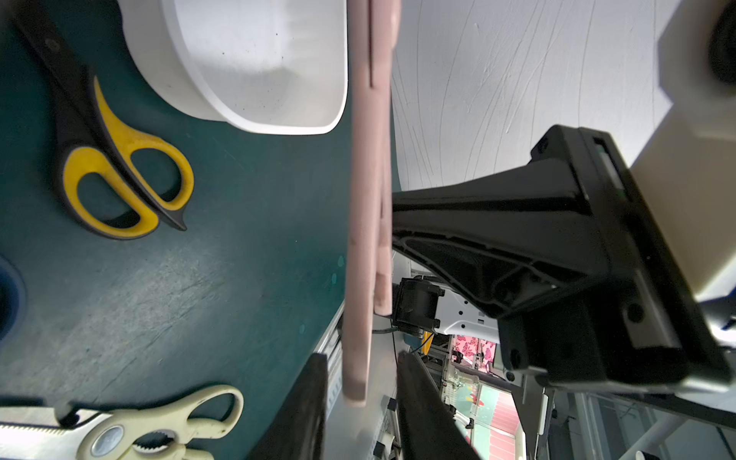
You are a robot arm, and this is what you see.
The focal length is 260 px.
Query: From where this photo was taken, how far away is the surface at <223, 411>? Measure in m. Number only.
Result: 0.239
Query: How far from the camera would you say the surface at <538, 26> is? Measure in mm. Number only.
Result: 424
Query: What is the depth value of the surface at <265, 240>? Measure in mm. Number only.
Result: 259
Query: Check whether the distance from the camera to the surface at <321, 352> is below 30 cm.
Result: No.
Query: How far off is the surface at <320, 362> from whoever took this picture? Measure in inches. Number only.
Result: 3.4
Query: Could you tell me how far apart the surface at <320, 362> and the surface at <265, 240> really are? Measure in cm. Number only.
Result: 19.4
